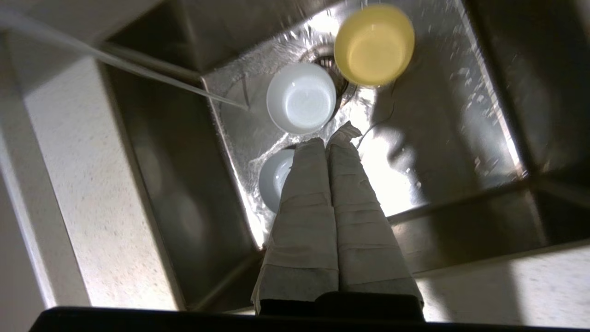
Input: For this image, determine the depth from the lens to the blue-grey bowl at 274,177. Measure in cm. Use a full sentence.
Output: The camera sees the blue-grey bowl at 274,177 at a depth of 55.6 cm.
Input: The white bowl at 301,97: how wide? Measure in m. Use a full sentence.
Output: Width-wise, the white bowl at 301,97 comes in at 0.122 m.
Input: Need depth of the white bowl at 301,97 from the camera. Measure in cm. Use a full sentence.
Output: Measured from the camera, the white bowl at 301,97 is 52.5 cm away.
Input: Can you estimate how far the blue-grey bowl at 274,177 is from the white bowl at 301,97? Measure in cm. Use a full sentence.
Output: The estimated distance from the blue-grey bowl at 274,177 to the white bowl at 301,97 is 15.2 cm.
